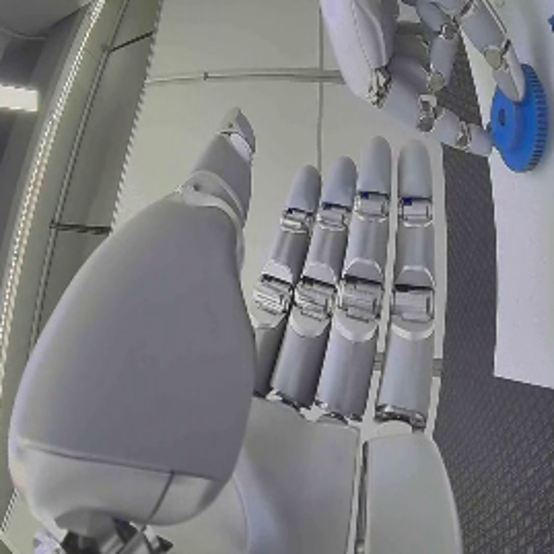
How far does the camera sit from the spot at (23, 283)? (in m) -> About 1.250 m
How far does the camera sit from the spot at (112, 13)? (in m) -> About 1.580 m
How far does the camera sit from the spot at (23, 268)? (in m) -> About 1.247 m
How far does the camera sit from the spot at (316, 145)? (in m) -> About 0.918 m
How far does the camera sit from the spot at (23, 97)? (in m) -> About 0.890 m
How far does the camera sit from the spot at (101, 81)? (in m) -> About 1.587 m
